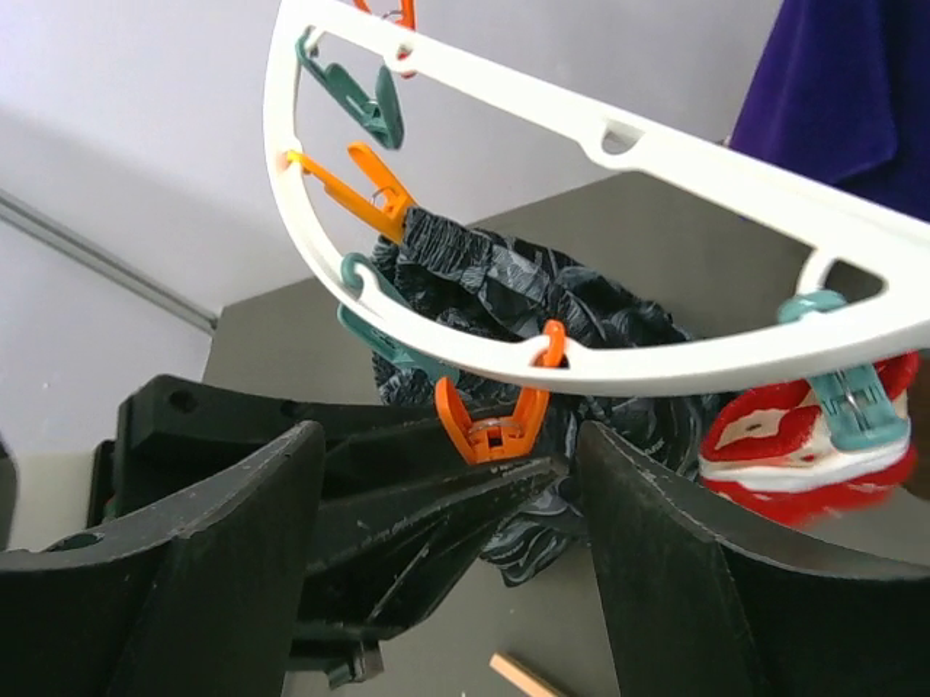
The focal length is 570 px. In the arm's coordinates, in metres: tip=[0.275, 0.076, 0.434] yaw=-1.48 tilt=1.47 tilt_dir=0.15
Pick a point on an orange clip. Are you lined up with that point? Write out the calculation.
Orange clip: at (502, 436)
Spot straight below the gripper: (517, 480)
Offset right in the picture ≈ -0.005 m
Offset up in the picture ≈ 0.015 m
Picture right, in the arm's axes = (cos(yaw), sin(yaw)) = (cos(-1.48), sin(-1.48)) = (0.091, -0.996)
Picture up, in the arm's axes = (-sin(yaw), cos(yaw)) = (0.996, 0.091)
Move = offset right × picture right + offset up × picture up = -0.005 × (0.091, -0.996) + 0.015 × (0.996, 0.091) = (0.014, 0.006) m
Target = tip + move = (0.275, 0.076) + (0.014, 0.006) = (0.289, 0.082) m
Distance to move = √(0.014² + 0.006²) = 0.015 m
Lined up (within 0.02 m)? 0.015 < 0.02, so yes
